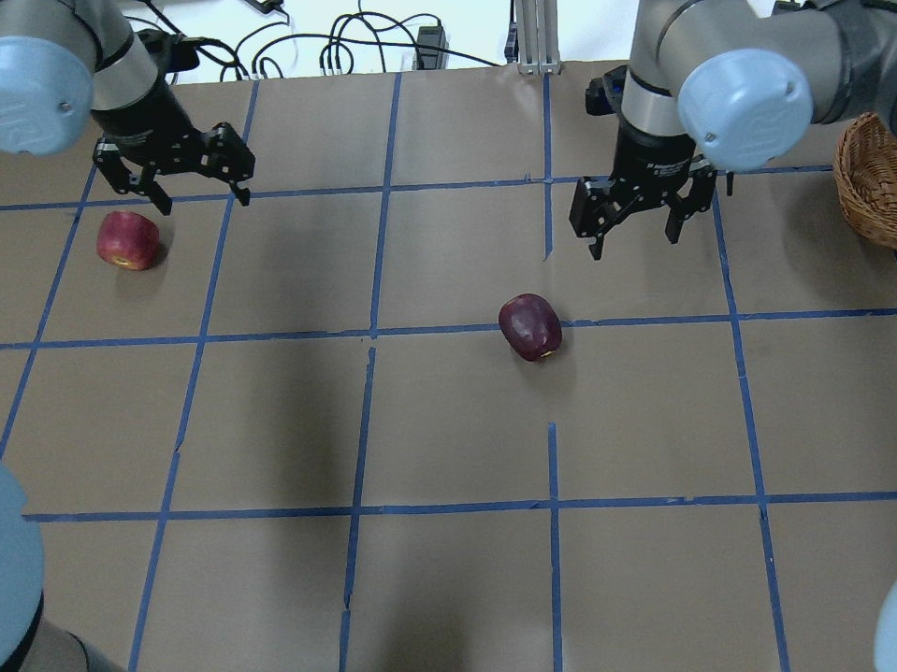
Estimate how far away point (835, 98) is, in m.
0.440
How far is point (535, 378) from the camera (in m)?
0.856
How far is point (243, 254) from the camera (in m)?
0.956
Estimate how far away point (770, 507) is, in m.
0.771
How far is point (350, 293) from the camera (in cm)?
92.2
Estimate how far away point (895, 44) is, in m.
0.424
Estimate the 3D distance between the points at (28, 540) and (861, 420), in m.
0.814
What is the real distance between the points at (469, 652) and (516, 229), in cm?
55.5
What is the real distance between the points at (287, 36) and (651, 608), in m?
1.175
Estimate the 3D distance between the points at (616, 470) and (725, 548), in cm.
15.1
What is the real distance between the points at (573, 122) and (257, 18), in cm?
72.2
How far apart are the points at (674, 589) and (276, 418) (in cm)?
53.8
